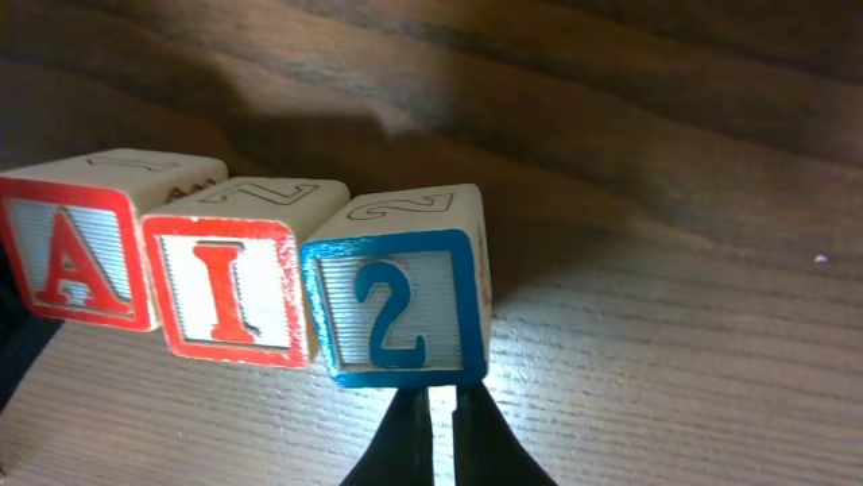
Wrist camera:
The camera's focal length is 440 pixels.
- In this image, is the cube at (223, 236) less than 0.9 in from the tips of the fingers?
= No
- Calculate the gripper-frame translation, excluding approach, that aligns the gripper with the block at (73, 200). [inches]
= left: 2.5, then up: 1.8
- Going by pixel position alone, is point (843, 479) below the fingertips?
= Yes
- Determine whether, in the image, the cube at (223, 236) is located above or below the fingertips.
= Above
